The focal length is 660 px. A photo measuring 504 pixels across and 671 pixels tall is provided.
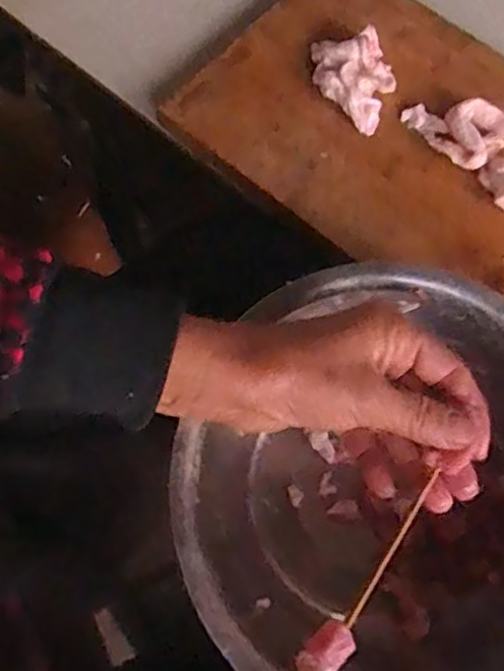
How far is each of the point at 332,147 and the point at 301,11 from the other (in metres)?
0.117

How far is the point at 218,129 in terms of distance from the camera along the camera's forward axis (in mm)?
440

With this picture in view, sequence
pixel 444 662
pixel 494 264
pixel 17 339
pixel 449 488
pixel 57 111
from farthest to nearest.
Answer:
pixel 57 111
pixel 494 264
pixel 444 662
pixel 449 488
pixel 17 339

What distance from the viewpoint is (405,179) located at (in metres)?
0.435

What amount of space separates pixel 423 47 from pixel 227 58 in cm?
14.5

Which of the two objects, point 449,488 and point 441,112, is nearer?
point 449,488

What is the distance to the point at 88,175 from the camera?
28.95 inches

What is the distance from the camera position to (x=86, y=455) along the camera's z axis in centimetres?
38.8

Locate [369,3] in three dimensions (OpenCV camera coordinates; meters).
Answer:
(0.088, -0.250, 0.472)

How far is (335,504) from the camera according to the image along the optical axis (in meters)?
0.413

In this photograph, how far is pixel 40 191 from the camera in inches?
28.82

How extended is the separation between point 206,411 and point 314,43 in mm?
290

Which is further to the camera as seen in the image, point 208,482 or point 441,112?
point 441,112

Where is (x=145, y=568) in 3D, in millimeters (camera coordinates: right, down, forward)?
(-58, 127, 385)

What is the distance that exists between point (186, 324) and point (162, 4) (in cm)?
32.2

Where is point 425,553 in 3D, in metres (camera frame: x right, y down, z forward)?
(0.104, 0.128, 0.409)

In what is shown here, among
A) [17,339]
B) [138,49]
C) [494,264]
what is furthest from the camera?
[138,49]

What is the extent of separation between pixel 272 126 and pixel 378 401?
22.9 centimetres

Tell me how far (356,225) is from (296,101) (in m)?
0.101

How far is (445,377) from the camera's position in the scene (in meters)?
0.318

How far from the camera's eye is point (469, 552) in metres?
0.400

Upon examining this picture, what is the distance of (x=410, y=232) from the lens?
431 millimetres

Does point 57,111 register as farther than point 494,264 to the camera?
Yes
